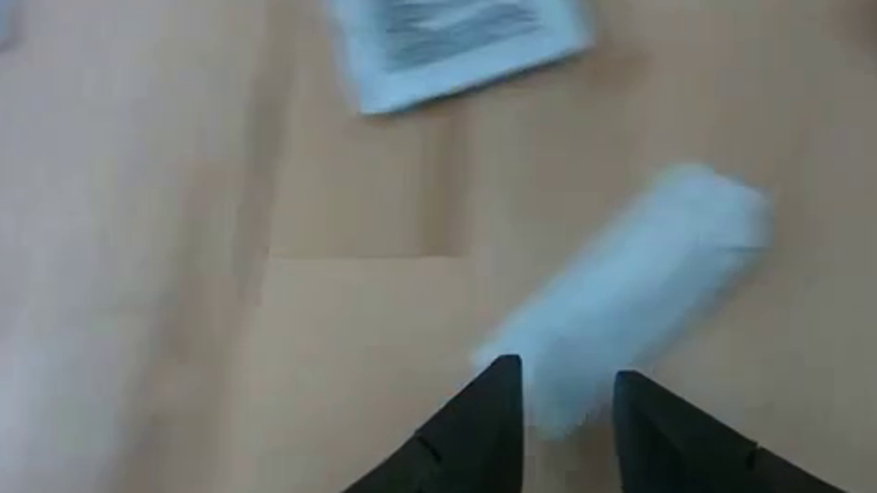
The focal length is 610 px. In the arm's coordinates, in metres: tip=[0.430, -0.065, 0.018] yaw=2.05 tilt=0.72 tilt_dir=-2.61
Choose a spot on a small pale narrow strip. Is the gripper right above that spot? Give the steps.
Small pale narrow strip: at (627, 303)
Where the gripper would land: (566, 398)
Gap right in the image ≈ 0.013 m
Gap up in the image ≈ 0.018 m
Image right, in the arm's axes = (cos(yaw), sin(yaw)) = (cos(2.05), sin(2.05)) = (-0.461, 0.887)
Image up, in the arm's axes = (-sin(yaw), cos(yaw)) = (-0.887, -0.461)
Move = gap right × image right + gap up × image up = 0.013 × (-0.461, 0.887) + 0.018 × (-0.887, -0.461) = (-0.022, 0.003) m
Target = tip + move = (0.430, -0.065) + (-0.022, 0.003) = (0.408, -0.062) m
Length of the move = √((-0.022)² + 0.003²) = 0.022 m
Lined up (within 0.02 m)? 0.022 ≥ 0.02, so no
